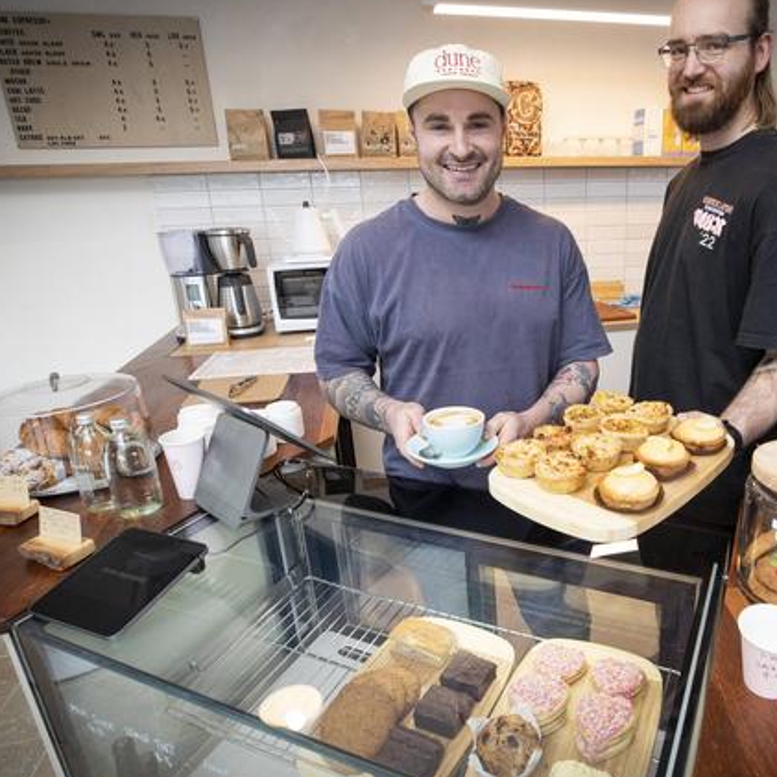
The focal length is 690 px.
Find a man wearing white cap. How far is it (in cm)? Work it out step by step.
Position in the image: (456, 285)
Edge pixels: (453, 484), (460, 45)
Apparent size = sqrt((460 - 453)^2 + (484 - 45)^2) = 439 px
Real size ≈ 79.9 cm
Depth = focal length * real size / apparent size = 690 * 79.9 / 439 = 125.6 cm
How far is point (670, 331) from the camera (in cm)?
125.0
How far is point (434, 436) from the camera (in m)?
0.90
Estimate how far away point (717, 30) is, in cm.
111.6
